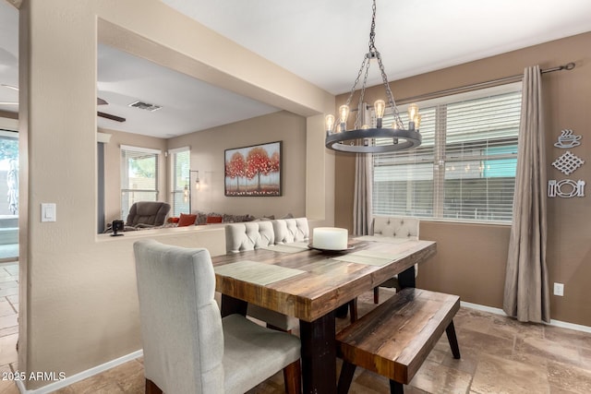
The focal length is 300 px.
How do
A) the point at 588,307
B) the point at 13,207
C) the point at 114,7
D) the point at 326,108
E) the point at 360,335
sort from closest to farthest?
the point at 360,335, the point at 114,7, the point at 588,307, the point at 326,108, the point at 13,207

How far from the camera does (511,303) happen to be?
2.88 meters

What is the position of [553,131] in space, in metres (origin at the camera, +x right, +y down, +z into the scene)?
(2.40, -0.61, 2.78)

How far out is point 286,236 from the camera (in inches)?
106

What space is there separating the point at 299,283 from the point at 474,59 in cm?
319

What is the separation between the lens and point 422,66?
3383 millimetres

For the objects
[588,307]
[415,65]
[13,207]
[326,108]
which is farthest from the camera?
[13,207]

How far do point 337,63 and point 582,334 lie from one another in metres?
3.45

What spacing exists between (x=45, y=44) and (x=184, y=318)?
1852mm

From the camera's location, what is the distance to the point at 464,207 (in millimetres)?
3332

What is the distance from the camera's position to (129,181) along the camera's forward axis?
6625 mm

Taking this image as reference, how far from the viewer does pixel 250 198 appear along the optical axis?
533 cm

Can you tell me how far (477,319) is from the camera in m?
2.92

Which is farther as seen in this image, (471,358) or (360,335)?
(471,358)

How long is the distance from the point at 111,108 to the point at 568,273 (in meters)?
6.12

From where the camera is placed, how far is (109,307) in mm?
2086

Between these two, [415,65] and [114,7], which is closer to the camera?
[114,7]

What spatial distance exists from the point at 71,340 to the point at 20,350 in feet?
0.99

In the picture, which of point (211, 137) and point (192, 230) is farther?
point (211, 137)

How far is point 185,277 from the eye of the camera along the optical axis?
108 cm

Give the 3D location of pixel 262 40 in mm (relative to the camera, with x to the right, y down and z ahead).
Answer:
(-308, -1475, 2809)

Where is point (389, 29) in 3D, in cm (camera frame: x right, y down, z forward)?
(83, -149, 266)

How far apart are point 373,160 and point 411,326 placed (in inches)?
101
